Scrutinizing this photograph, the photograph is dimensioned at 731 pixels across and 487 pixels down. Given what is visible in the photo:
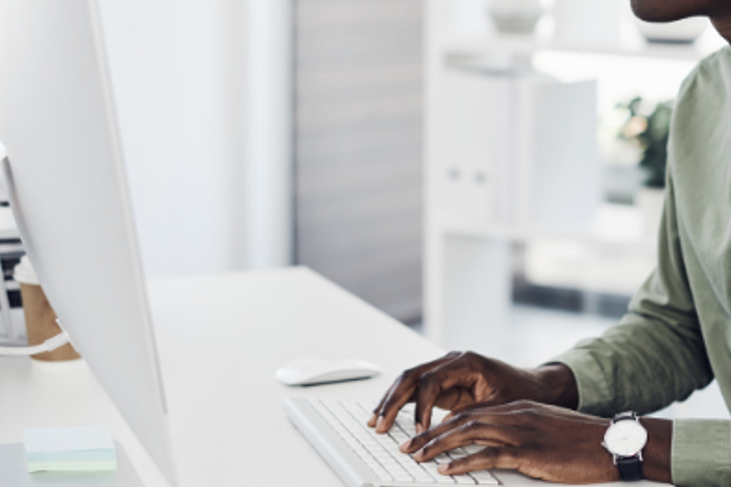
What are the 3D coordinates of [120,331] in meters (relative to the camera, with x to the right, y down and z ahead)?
(-0.17, 0.06, 0.87)

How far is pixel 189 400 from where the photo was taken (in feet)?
4.40

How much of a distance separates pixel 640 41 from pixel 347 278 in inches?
50.3

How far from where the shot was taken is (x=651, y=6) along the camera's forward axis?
134cm

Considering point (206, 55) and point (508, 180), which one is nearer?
point (508, 180)

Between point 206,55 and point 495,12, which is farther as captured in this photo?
point 206,55

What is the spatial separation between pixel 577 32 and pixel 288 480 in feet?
6.02

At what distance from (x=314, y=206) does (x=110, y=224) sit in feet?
9.60

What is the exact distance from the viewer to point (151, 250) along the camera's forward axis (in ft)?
11.6

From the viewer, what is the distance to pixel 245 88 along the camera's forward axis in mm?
3604

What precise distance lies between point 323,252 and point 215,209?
358mm

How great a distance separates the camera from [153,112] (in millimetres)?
3462

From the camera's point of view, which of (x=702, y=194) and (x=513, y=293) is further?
(x=513, y=293)

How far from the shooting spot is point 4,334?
1.59m

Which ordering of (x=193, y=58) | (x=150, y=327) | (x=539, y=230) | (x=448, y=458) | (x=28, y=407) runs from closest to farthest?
(x=150, y=327)
(x=448, y=458)
(x=28, y=407)
(x=539, y=230)
(x=193, y=58)

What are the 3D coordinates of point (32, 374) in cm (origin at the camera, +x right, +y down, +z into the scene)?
(-38, 15, 146)

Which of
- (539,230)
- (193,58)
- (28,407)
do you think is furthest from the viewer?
(193,58)

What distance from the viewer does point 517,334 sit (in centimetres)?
360

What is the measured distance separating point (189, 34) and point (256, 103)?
276 mm

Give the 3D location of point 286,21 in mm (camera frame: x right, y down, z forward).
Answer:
(-232, -649, 3628)

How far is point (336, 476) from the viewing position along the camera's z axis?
1123 mm

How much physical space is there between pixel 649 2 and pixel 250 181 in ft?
7.84

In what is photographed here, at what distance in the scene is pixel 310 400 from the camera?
4.26ft
